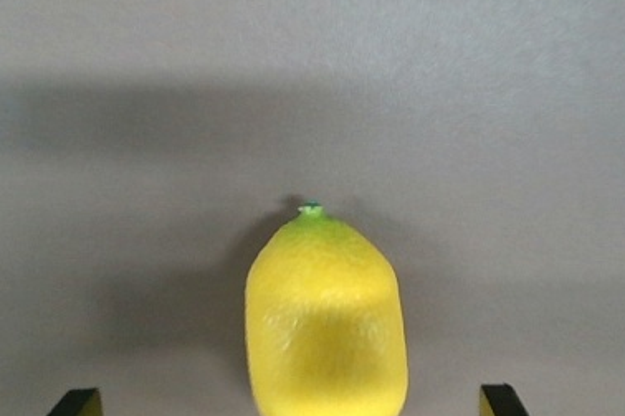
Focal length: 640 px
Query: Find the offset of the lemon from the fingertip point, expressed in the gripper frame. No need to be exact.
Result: Your fingertips get to the lemon if you move the hand 1 cm right, 0 cm up and 4 cm forward.
